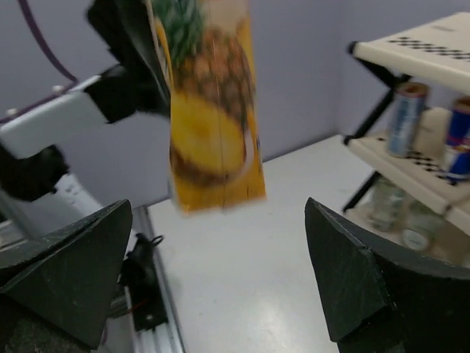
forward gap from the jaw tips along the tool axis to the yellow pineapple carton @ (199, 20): 12.4 cm
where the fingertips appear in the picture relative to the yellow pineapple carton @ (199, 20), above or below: below
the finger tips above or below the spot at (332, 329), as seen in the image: above
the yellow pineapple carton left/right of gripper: left
